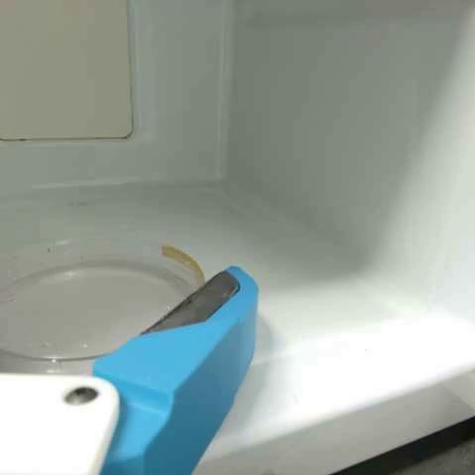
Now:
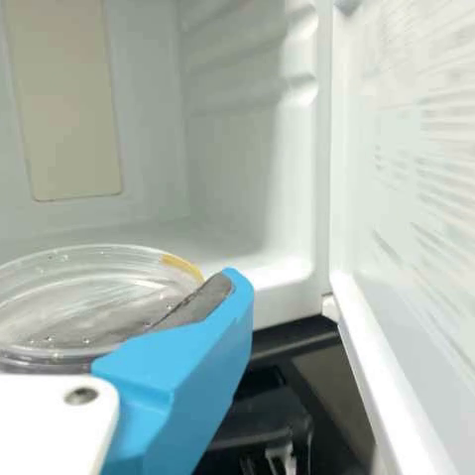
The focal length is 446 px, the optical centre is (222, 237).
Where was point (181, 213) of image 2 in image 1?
[214, 173]
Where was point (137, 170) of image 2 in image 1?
[156, 103]
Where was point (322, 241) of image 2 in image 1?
out of view
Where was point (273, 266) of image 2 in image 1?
[399, 319]
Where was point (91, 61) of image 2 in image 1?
out of view
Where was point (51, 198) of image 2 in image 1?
[22, 137]
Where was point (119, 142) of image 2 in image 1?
[132, 56]
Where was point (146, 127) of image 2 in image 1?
[175, 36]
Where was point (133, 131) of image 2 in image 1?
[154, 41]
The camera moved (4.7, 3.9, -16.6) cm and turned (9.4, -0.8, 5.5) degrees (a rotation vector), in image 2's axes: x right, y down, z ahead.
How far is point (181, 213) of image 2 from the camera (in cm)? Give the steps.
Same point in image 1: (214, 173)
Lens distortion: small
Corrected for the turn = (214, 173) rotated by (-9.4, 0.8, -5.5) degrees = (218, 247)
Shift in x = 218 - 181 = 37 px
Pixels from centre = 218 - 222 = -4 px
Depth = (focal length × move right - pixels from centre × move ahead) / shift = (446 × 4.7 - (-4) × (-16.6)) / 37 = (2096.2 - 66.4) / 37 = 2029.8 / 37 = 54.9 cm
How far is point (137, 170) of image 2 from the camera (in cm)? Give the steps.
Same point in image 1: (156, 103)
Lens distortion: small
Corrected for the turn = (156, 103) rotated by (-9.4, 0.8, -5.5) degrees = (156, 186)
Shift in x = 156 - 137 = 19 px
Pixels from centre = 156 - 222 = -66 px
Depth = (focal length × move right - pixels from centre × move ahead) / shift = (446 × 4.7 - (-66) × (-16.6)) / 19 = (2096.2 - 1095.6) / 19 = 1000.6 / 19 = 52.7 cm
